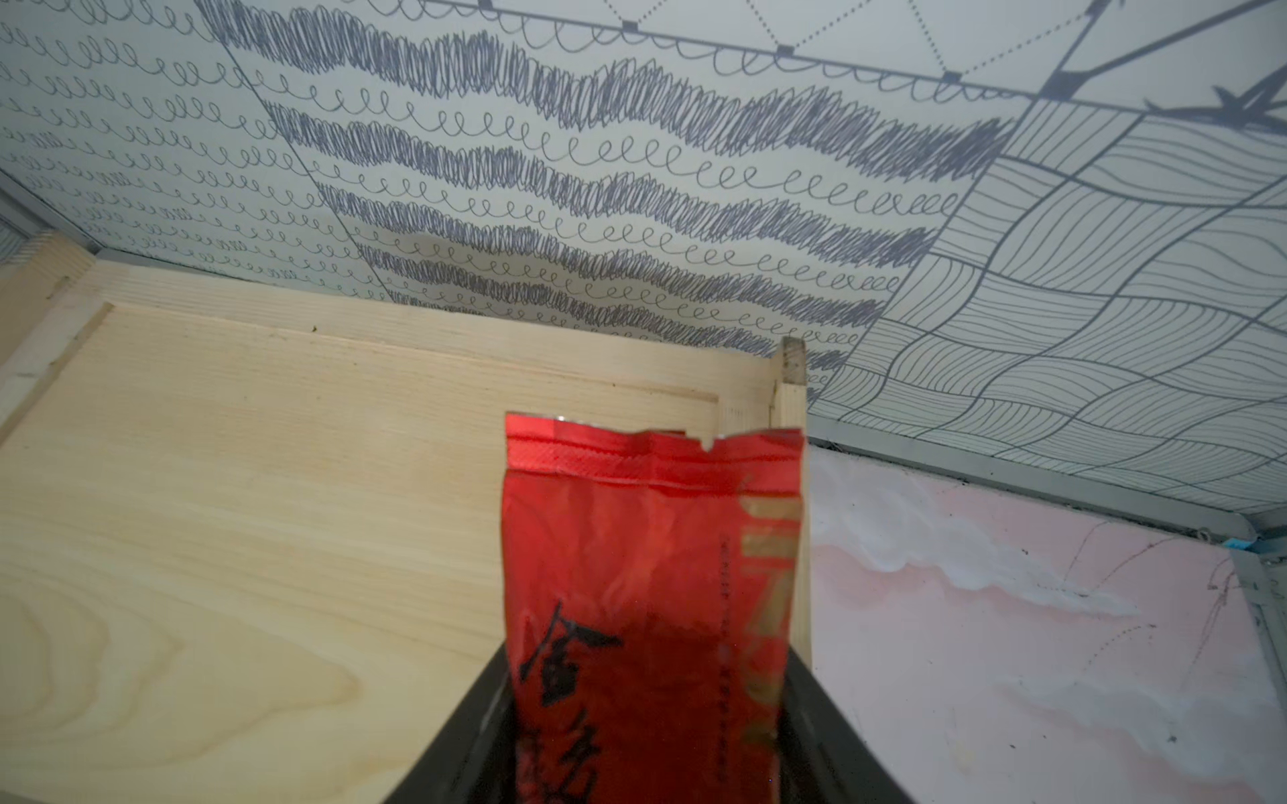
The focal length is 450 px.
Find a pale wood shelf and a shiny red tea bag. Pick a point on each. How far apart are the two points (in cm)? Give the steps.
Pale wood shelf: at (279, 453), depth ≈ 16.1 cm
Shiny red tea bag: at (647, 557), depth ≈ 6.6 cm
Gap in the image plane ≈ 13.0 cm
Depth gap = 16.1 − 6.6 = 9.5 cm
Distance = √(gap in the image plane² + depth gap²) = √(13.0² + 9.5²) = 16.1 cm
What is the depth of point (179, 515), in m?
0.151
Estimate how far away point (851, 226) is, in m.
0.251
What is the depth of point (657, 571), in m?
0.065
